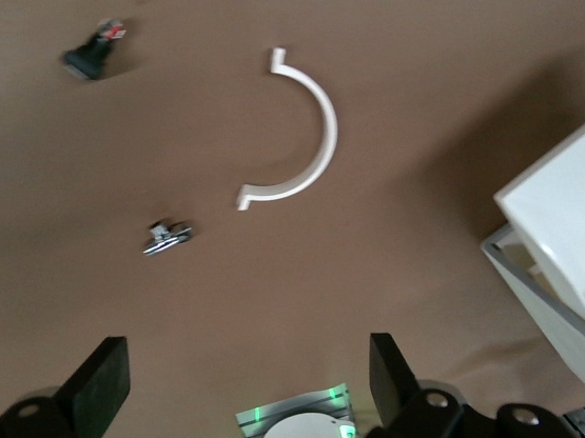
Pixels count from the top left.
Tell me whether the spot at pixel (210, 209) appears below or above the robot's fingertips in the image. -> above
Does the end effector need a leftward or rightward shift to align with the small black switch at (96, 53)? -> left
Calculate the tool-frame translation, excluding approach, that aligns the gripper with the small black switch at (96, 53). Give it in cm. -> left 16.7cm and up 17.5cm
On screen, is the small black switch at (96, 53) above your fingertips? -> yes
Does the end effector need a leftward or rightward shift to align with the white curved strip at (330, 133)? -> right
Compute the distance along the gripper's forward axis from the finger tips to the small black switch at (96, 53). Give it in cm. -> approx. 24.9cm
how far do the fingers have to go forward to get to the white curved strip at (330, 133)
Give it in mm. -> approx. 330mm
